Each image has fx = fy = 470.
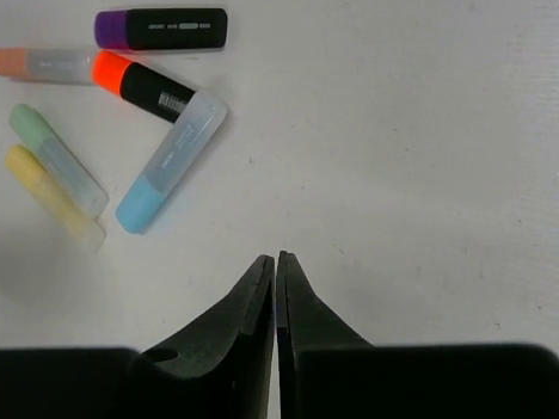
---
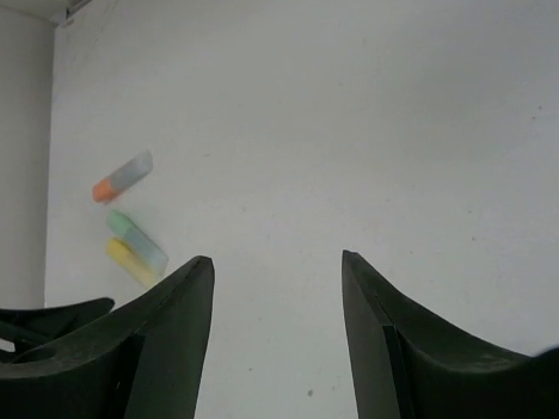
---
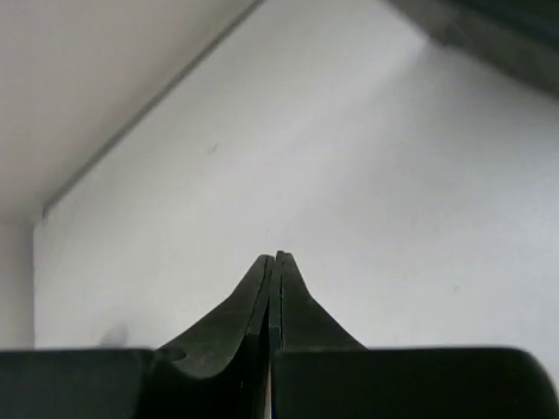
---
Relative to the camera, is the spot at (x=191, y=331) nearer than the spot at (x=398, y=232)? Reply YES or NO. YES
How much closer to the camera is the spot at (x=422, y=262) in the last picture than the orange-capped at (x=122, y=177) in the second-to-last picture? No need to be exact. 239 mm
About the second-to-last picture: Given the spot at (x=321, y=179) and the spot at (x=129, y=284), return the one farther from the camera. the spot at (x=129, y=284)
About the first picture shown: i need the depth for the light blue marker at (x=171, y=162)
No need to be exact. 296 mm
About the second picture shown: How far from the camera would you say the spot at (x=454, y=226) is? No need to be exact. 311 mm
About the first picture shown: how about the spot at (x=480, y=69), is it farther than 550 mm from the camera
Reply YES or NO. NO
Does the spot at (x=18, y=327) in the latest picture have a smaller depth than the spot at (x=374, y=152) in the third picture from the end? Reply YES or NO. NO
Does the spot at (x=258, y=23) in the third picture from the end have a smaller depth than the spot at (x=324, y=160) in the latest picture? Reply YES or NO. YES
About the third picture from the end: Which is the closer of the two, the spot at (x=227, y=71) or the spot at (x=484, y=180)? the spot at (x=484, y=180)
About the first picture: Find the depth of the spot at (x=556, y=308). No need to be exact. 214 mm
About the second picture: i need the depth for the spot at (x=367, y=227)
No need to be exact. 356 mm
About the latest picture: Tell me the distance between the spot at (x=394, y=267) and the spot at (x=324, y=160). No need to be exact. 117 mm
